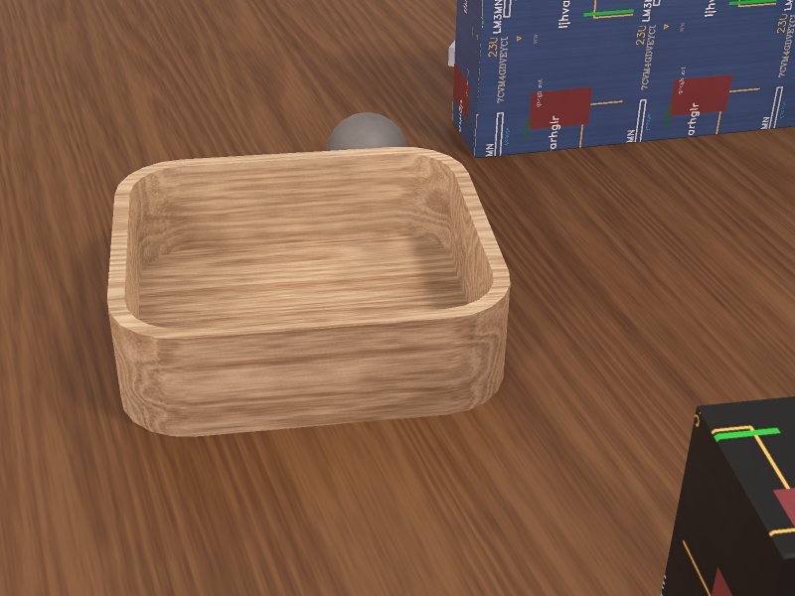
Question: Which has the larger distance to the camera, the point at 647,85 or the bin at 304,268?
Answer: The point at 647,85.

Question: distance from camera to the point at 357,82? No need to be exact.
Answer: 36 in.

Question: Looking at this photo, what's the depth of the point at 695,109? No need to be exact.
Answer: 33 in.

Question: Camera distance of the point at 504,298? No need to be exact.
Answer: 23 in.

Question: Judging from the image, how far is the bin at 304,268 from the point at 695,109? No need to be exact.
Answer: 12 in.

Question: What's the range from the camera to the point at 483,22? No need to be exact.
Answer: 30 in.

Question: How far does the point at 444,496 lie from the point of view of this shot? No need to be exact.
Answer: 22 in.

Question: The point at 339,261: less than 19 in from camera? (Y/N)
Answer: N.

